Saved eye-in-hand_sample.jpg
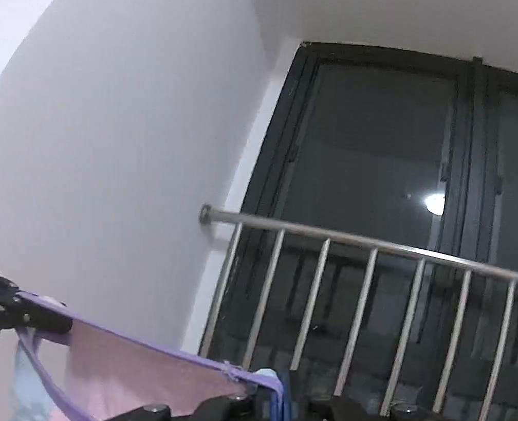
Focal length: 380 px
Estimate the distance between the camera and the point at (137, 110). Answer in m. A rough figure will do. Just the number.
0.88
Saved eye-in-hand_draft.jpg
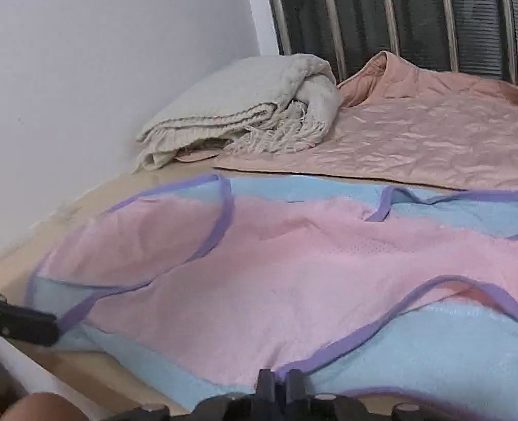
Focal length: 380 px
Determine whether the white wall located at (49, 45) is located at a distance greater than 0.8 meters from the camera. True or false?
false
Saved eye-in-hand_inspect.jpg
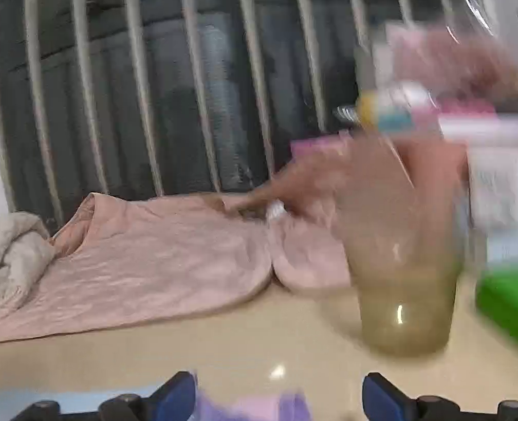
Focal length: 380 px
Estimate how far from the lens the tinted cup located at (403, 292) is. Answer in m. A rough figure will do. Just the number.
0.22
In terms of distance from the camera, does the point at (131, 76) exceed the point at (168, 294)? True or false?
true
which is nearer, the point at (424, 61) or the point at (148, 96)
point at (424, 61)
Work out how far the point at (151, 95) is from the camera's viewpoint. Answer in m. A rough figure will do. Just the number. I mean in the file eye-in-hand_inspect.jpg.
0.86
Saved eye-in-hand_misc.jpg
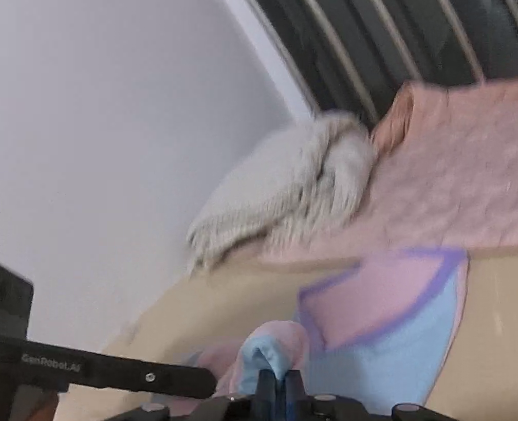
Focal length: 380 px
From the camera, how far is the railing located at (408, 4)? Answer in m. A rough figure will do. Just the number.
0.70
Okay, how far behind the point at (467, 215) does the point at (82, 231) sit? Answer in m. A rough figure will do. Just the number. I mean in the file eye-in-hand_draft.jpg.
0.16
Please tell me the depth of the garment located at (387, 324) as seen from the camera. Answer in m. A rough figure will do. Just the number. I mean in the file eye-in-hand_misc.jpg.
0.25
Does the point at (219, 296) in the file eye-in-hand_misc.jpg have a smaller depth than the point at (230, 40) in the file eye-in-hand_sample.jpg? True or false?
true
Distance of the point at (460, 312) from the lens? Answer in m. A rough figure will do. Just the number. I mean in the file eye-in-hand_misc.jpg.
0.22
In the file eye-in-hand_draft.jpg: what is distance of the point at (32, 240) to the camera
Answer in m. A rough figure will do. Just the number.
0.47
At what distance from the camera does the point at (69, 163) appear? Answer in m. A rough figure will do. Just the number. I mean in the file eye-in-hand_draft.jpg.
0.58
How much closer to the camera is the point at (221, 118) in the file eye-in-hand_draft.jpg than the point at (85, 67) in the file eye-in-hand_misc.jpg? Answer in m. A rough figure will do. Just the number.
0.10
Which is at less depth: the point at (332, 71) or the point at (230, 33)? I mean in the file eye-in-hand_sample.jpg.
point at (230, 33)
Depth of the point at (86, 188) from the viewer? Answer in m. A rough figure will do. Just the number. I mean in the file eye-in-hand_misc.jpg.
0.62
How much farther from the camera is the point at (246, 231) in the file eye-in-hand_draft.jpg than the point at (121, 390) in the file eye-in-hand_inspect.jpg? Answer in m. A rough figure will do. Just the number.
0.08
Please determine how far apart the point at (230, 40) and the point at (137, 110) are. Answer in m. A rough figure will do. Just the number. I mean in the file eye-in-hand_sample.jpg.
0.47
